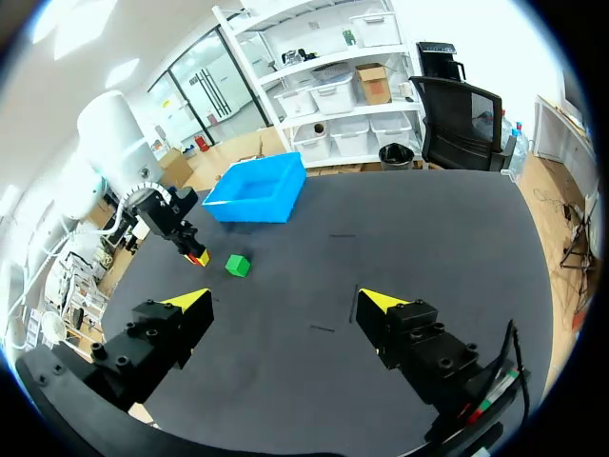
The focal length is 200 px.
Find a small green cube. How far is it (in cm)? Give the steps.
Position in the image: (238, 266)
Edge pixels: (228, 260), (249, 271)
Size in the image = sqrt((249 - 228)^2 + (271 - 260)^2) = 24 px
Actual size: about 4.3 cm
Depth = focal length * actual size / size in the image = 200 * 4.3 / 24 = 35.8 cm
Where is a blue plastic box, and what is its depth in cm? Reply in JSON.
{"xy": [259, 189], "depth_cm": 54.6}
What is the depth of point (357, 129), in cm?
141.2
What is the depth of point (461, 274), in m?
0.205
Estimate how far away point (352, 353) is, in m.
0.207
